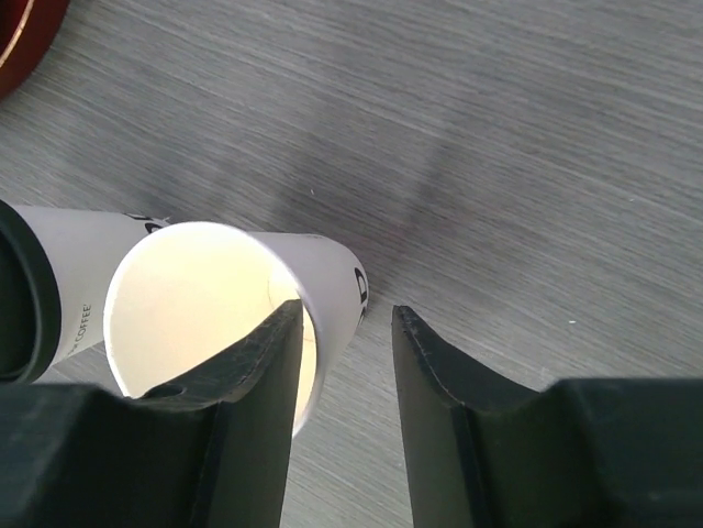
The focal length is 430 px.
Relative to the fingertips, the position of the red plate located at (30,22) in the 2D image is higher.
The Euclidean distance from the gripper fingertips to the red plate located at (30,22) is 28.1 cm.
